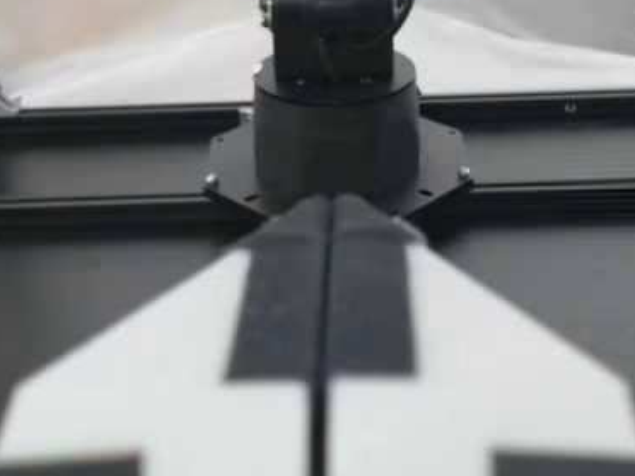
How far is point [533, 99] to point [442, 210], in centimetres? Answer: Around 21.7 centimetres, point to point.
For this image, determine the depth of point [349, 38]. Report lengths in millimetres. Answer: 746 millimetres from the camera.
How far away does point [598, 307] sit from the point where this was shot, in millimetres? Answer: The depth is 701 millimetres.
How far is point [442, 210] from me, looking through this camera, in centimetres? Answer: Its depth is about 80.6 centimetres.
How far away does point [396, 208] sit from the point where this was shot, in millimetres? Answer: Depth: 775 millimetres.
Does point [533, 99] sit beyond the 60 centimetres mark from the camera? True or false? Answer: true
